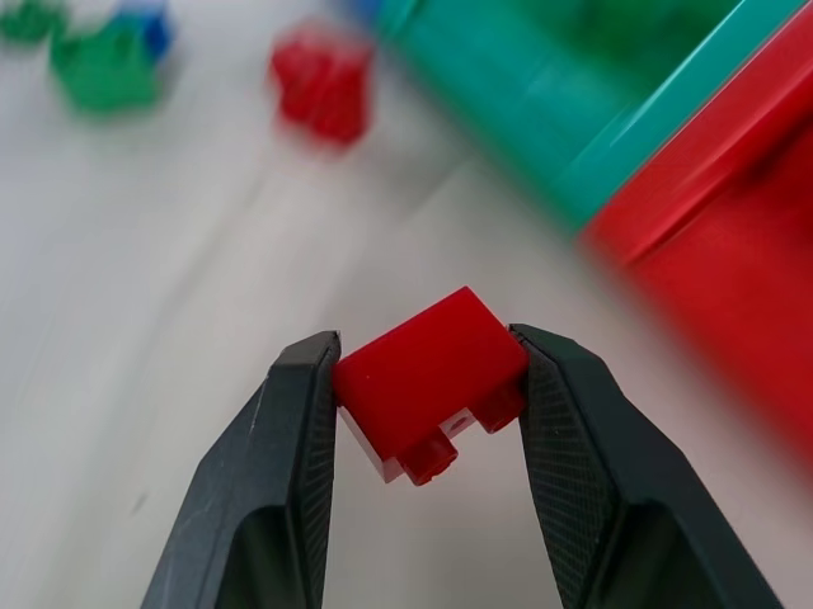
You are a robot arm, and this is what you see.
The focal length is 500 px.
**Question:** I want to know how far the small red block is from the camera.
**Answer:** 0.087 meters.

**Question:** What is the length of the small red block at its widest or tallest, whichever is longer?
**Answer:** 0.033 meters.

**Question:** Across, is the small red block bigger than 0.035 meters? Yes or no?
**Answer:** No

